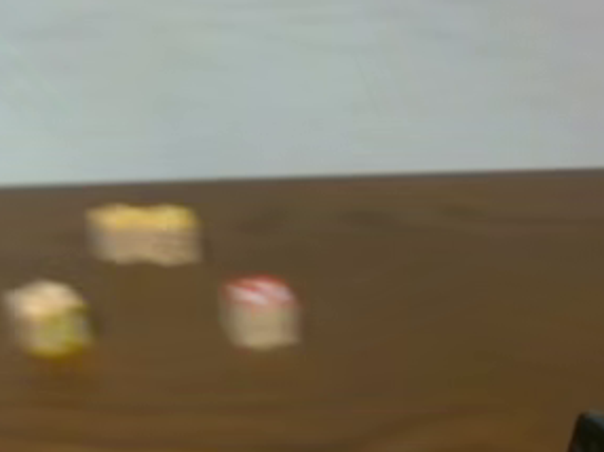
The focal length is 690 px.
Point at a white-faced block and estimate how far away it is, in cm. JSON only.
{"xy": [256, 294], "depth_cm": 39.4}
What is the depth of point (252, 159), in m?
0.604
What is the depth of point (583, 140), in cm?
57.8
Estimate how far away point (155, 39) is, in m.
0.561
